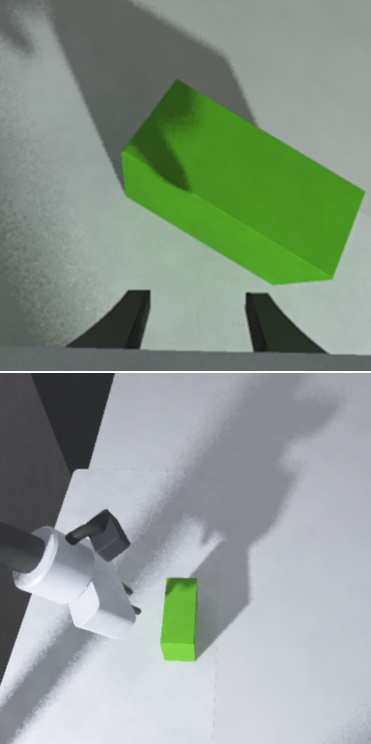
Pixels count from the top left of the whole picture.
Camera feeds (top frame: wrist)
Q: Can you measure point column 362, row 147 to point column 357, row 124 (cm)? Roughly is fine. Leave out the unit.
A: 2
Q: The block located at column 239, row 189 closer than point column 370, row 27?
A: Yes
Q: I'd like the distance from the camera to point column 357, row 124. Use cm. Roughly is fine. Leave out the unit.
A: 26
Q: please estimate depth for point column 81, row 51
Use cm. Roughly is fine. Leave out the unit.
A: 24
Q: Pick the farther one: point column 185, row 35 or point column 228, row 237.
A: point column 185, row 35
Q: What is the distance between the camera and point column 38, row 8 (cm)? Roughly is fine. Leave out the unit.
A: 25
